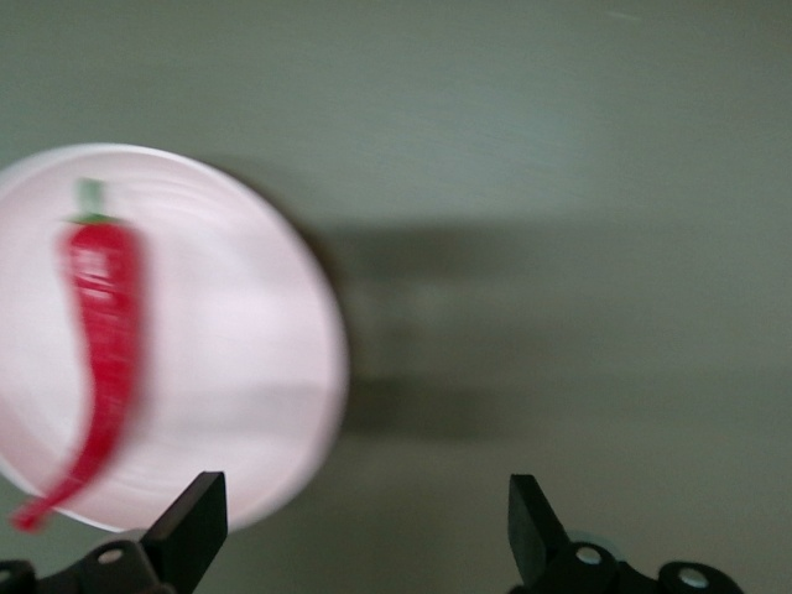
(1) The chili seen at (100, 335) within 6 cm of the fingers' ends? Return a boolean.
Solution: false
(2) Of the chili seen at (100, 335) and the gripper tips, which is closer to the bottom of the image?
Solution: the gripper tips
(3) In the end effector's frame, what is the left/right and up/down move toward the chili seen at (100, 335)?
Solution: 13.3 cm left, then 4.0 cm up
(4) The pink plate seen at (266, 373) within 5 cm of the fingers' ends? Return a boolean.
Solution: false
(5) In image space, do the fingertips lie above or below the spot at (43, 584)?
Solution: above
